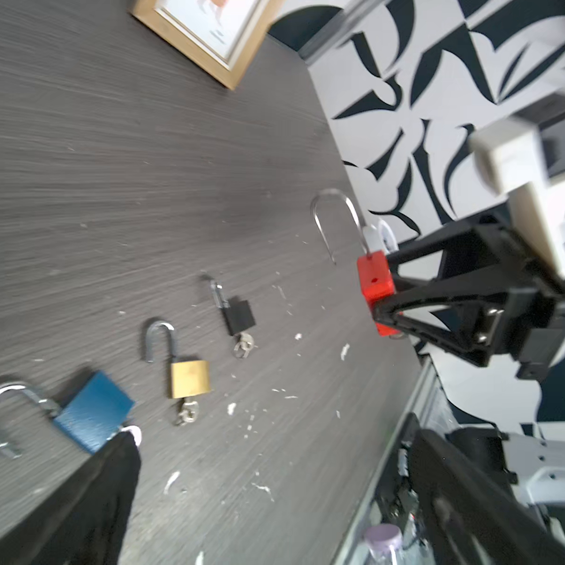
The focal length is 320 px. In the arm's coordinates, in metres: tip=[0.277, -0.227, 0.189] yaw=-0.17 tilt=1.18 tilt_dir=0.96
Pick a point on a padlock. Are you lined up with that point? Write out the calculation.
Padlock: at (89, 420)
Going straight down, the gripper lands at: (68, 461)
Error right in the picture ≈ 0.003 m
Error up in the picture ≈ 0.021 m
Picture right, in the arm's axes = (cos(yaw), sin(yaw)) = (cos(-0.17), sin(-0.17)) = (0.986, -0.169)
Picture up, in the arm's axes = (-sin(yaw), cos(yaw)) = (0.169, 0.986)
Move = error right × picture right + error up × picture up = 0.003 × (0.986, -0.169) + 0.021 × (0.169, 0.986) = (0.007, 0.020) m
New position = tip + move = (0.277, -0.227) + (0.007, 0.020) = (0.284, -0.207) m
Distance to move = √(0.007² + 0.020²) = 0.021 m
Lined up (within 0.02 m)? 0.021 ≥ 0.02, so no
